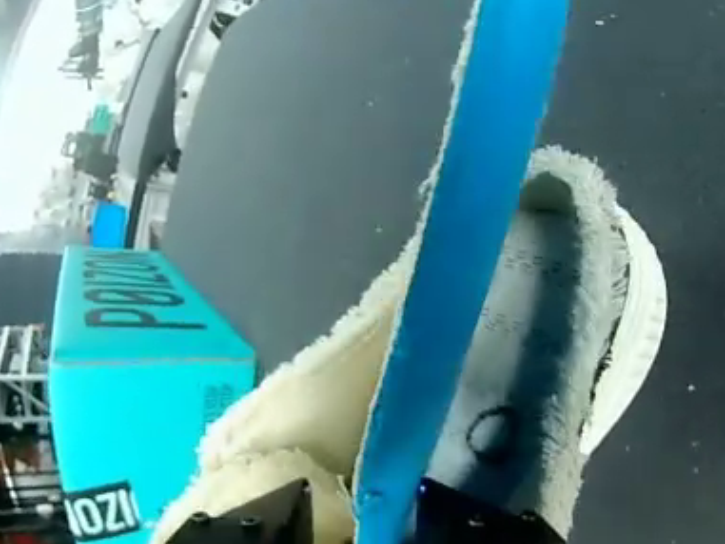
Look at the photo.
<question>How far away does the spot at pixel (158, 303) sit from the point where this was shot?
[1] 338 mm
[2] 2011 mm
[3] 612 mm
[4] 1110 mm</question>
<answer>1</answer>
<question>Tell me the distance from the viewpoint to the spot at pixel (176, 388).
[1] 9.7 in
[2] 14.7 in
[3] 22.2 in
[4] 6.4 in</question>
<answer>1</answer>
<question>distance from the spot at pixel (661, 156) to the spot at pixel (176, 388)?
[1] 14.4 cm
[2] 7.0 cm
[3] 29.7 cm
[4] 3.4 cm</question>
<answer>3</answer>
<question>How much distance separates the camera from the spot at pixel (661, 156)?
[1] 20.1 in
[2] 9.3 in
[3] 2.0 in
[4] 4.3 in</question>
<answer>4</answer>
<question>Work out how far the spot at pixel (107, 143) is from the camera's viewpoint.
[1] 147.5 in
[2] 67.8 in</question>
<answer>1</answer>
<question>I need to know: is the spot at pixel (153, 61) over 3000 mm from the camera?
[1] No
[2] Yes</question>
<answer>1</answer>
